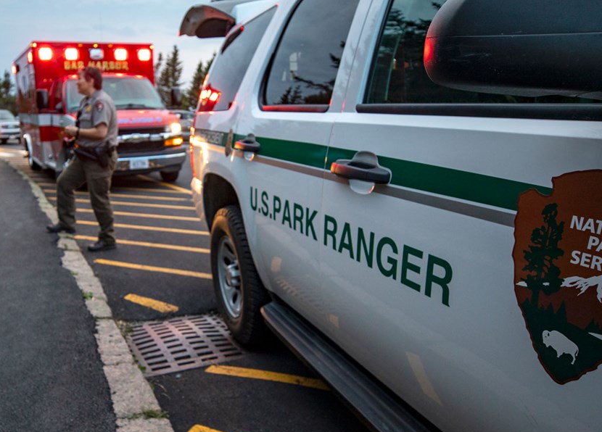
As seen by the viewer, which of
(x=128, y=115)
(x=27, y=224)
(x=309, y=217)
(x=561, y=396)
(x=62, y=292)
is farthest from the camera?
(x=128, y=115)

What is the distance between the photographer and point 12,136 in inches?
1114

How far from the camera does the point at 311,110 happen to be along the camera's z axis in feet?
8.13

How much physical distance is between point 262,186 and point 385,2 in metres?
1.13

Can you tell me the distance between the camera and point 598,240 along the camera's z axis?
1170mm

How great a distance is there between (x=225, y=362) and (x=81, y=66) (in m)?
9.82

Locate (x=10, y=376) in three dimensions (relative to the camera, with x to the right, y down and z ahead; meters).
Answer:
(-1.64, 0.90, 3.29)

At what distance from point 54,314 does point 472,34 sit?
3927mm

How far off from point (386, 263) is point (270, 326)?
49.1 inches

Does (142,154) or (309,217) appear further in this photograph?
(142,154)

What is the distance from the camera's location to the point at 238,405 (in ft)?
10.00

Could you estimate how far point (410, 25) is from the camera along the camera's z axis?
201 cm

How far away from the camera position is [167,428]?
9.06 ft

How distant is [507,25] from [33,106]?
12.4m

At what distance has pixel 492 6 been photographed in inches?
40.5

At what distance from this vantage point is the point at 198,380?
329 cm

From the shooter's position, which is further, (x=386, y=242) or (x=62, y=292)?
(x=62, y=292)

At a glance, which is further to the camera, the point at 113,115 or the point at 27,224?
the point at 27,224

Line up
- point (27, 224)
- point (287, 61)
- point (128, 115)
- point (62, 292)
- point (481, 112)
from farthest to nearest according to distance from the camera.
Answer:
point (128, 115)
point (27, 224)
point (62, 292)
point (287, 61)
point (481, 112)

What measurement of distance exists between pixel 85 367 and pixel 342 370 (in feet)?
5.87

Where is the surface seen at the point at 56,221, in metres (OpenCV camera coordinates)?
(-3.16, 0.07, 7.48)

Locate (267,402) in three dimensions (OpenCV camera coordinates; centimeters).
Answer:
(-17, 99, 308)

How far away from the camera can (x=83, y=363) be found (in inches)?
135
